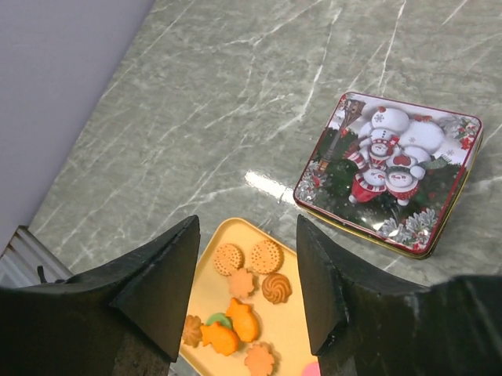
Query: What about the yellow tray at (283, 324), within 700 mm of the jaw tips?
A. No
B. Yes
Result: B.
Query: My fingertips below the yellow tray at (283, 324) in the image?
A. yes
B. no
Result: B.
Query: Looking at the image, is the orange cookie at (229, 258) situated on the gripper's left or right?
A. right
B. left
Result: B.
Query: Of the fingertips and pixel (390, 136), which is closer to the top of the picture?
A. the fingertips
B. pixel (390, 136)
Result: B.
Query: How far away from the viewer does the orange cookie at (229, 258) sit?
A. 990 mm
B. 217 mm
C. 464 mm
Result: C.
